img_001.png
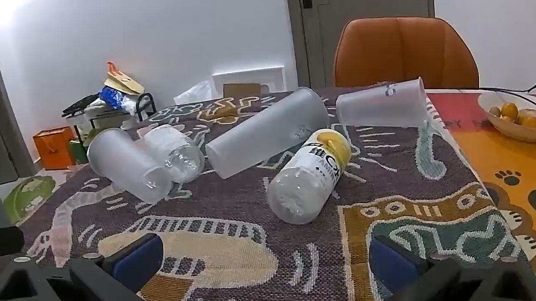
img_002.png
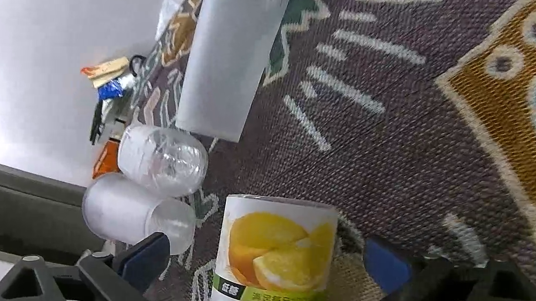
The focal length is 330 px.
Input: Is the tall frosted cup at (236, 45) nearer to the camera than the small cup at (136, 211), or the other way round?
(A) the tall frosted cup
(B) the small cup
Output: A
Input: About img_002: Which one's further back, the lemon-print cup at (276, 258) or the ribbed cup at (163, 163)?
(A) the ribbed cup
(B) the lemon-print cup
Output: A
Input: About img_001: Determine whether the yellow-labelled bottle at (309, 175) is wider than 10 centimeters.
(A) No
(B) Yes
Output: A
